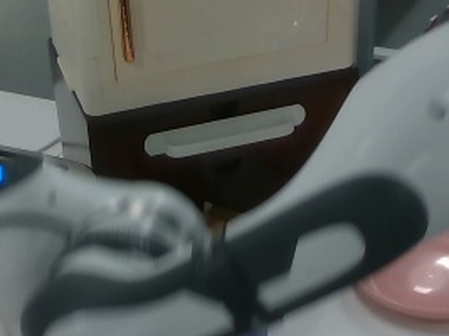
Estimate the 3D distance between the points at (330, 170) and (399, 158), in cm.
3.7
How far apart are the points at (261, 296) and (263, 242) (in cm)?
3.3
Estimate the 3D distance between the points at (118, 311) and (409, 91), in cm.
20.5
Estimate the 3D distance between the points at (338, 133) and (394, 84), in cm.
4.0
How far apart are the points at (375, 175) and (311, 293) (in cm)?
7.6
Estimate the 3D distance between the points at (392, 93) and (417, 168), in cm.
4.6
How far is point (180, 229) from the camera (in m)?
0.677
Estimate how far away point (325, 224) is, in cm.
55.4
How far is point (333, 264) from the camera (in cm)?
56.3
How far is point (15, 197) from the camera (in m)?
0.679
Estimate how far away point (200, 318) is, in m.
0.586
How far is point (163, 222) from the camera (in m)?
0.672
